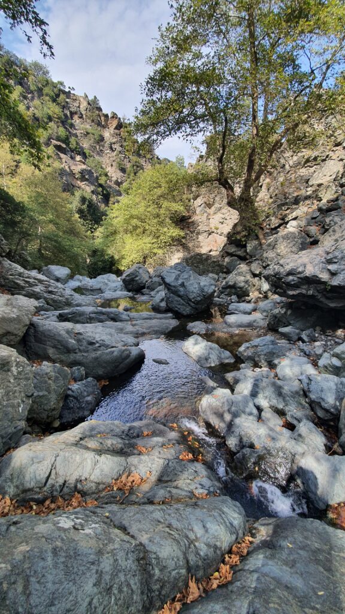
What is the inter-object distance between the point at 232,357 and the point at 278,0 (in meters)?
19.5

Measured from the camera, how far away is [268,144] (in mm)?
16594

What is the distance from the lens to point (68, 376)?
253 inches

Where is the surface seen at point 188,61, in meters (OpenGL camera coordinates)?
(0.94, 13.94, -14.59)

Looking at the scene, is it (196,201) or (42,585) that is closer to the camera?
(42,585)

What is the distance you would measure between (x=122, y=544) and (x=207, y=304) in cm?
1429

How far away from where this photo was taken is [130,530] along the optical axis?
249 cm

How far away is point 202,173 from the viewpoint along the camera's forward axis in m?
20.3

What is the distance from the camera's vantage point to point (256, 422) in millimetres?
5660

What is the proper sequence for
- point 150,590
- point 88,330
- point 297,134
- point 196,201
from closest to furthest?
point 150,590, point 88,330, point 297,134, point 196,201

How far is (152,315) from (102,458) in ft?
39.5

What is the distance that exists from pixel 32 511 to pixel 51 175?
116 ft

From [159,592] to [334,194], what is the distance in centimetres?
1949

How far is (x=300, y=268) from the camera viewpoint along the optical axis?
1013 centimetres

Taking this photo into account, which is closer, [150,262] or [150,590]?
[150,590]

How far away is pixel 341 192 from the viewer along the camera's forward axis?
1555 cm

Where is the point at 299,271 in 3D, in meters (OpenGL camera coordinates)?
(4.98, 1.40, -10.09)

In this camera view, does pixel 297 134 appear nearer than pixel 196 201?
Yes

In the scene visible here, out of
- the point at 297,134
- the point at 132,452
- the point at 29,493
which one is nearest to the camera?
the point at 29,493

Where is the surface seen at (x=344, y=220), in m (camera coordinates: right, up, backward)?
(8.29, 4.15, -12.40)

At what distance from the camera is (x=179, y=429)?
6.14 metres

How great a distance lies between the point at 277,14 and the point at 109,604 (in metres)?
21.3

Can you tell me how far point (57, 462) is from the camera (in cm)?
352
